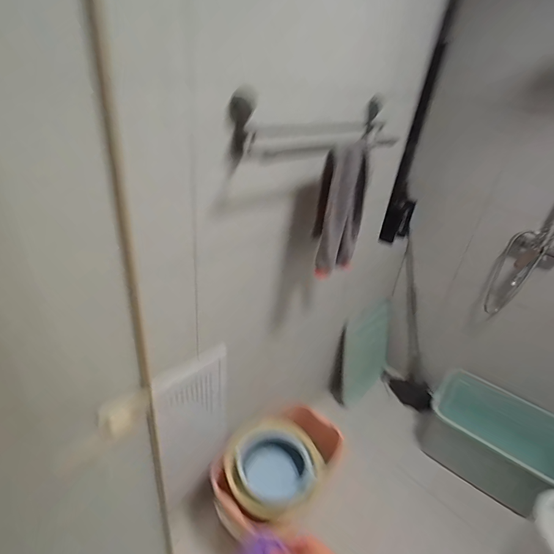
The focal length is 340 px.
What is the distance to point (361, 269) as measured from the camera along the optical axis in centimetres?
167.7

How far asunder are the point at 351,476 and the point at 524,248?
155.6cm

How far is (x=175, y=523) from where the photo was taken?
1.216 meters

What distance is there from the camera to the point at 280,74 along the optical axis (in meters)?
1.318

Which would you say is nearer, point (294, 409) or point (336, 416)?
point (294, 409)

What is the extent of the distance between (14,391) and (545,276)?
169.7 centimetres

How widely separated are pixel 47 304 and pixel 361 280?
4.483 feet

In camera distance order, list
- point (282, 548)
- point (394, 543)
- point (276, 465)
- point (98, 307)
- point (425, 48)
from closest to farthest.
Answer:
point (282, 548), point (98, 307), point (425, 48), point (276, 465), point (394, 543)

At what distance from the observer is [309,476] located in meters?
1.326

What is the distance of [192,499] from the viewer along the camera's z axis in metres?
1.300

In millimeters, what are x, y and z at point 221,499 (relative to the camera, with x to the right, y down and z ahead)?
(-189, 760, 1175)

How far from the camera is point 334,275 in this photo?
173.8cm

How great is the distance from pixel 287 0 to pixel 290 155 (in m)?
0.548

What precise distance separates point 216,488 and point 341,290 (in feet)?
3.447

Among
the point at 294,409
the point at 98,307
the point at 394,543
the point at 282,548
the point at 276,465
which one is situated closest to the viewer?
the point at 282,548

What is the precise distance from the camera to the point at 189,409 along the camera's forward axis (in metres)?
1.366

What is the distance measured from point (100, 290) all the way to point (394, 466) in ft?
6.321

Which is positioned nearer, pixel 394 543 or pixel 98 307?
pixel 98 307

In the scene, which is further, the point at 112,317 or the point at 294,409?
the point at 294,409

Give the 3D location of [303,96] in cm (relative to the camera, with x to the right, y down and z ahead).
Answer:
(10.1, -68.4, 130.5)

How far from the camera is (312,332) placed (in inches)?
78.75

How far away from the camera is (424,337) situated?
184.8 centimetres

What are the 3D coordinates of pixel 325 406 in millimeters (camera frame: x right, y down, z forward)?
(305, 816, 2159)
